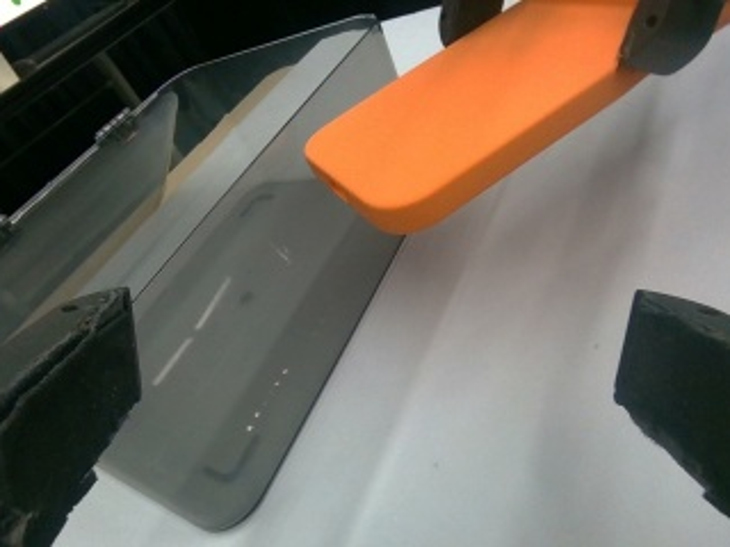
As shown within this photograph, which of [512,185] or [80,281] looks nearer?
[512,185]

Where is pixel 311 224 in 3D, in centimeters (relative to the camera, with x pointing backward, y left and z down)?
(-20.5, 2.3, -2.0)

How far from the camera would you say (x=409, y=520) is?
16.8cm

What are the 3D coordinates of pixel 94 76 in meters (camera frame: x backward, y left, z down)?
(-1.548, 0.880, -0.643)

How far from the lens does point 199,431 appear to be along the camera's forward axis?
16.6 centimetres

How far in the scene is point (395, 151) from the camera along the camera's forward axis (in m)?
0.160

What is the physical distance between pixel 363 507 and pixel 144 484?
7.6 cm

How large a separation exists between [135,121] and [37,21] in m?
1.531

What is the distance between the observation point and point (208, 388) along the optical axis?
16.7 centimetres

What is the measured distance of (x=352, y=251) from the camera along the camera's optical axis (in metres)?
0.232

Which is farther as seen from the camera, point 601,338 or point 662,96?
point 662,96

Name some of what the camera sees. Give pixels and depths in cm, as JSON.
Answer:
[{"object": "phone case", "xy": [466, 126], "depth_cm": 15.5}, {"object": "white tabletop", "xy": [534, 377], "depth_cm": 18.9}, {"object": "box", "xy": [226, 308], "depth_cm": 17.1}]

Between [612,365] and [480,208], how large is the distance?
4.41 inches

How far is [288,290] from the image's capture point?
0.647ft

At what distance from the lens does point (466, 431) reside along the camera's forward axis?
0.601 ft

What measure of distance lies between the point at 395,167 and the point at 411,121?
24 millimetres

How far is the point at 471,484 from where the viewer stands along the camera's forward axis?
0.558ft

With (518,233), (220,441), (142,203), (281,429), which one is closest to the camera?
(220,441)
